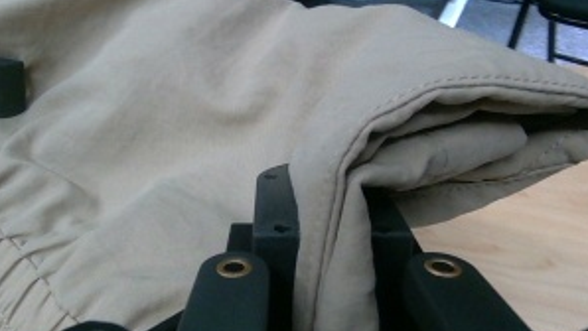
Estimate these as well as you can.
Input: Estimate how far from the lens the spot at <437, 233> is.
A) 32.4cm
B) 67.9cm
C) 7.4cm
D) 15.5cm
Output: A
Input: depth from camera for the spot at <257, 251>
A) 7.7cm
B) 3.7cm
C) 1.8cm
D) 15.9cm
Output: A
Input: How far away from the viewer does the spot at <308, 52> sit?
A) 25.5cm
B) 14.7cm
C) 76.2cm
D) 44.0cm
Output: B
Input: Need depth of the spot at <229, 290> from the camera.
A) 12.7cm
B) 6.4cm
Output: B
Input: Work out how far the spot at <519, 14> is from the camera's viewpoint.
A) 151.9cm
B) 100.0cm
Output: B
